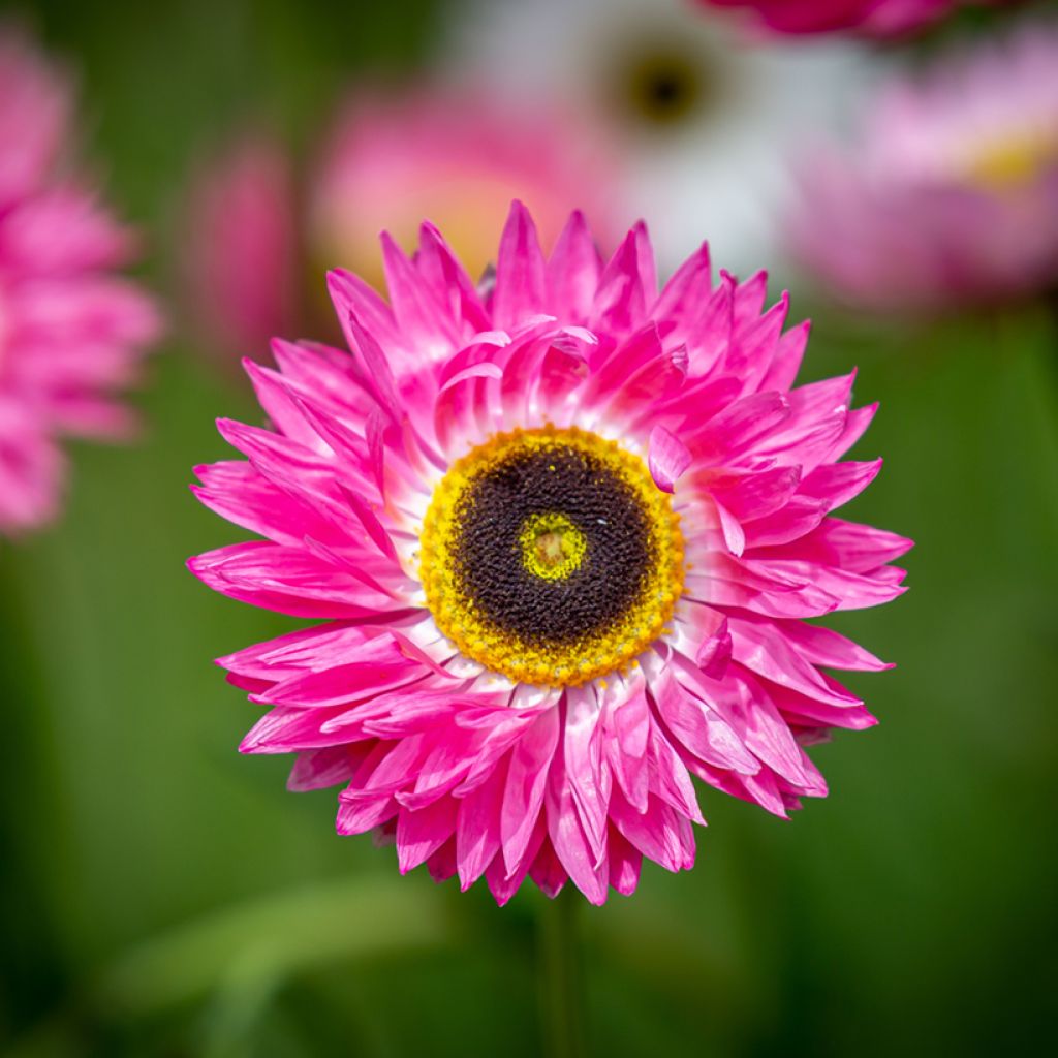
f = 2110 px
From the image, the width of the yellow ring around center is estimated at 1.6 centimeters.
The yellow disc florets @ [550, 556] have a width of 1.6 centimeters.
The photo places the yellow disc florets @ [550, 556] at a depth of 12.7 centimeters.
